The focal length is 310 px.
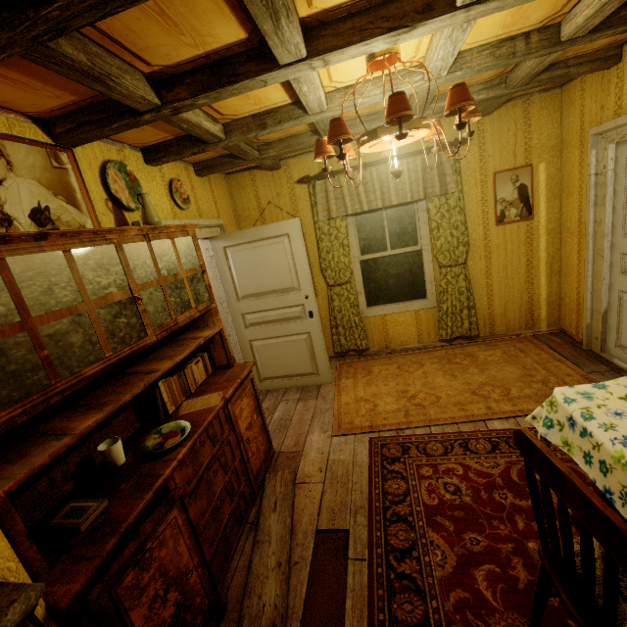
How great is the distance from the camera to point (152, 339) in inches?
69.9

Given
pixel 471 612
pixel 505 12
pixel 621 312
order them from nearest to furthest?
pixel 471 612 < pixel 505 12 < pixel 621 312

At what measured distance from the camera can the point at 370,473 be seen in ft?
8.34

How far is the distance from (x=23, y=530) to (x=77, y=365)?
60 centimetres

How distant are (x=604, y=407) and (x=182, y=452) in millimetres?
2188

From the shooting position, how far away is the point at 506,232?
3.98 m

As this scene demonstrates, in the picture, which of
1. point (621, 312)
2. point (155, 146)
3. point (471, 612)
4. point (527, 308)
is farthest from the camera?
point (527, 308)

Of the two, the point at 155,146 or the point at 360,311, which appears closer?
the point at 155,146

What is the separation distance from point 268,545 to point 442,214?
3.85m

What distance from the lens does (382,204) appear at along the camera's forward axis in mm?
3982

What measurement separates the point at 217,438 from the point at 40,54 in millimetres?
2110

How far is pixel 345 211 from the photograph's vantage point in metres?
4.04

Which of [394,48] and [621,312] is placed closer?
[394,48]

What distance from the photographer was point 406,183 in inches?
152

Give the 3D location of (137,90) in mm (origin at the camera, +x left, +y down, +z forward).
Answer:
(889, -1127, 1585)

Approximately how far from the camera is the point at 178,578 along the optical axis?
1.54m

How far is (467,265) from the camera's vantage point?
416cm

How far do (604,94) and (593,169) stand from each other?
25.3 inches

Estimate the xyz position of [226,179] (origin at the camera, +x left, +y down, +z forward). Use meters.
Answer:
(1.20, -1.85, 4.33)

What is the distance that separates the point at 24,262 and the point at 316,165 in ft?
11.7

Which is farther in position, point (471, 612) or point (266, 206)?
point (266, 206)

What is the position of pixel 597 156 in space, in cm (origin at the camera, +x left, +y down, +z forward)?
(-280, -155, 309)

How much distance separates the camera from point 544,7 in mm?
1814
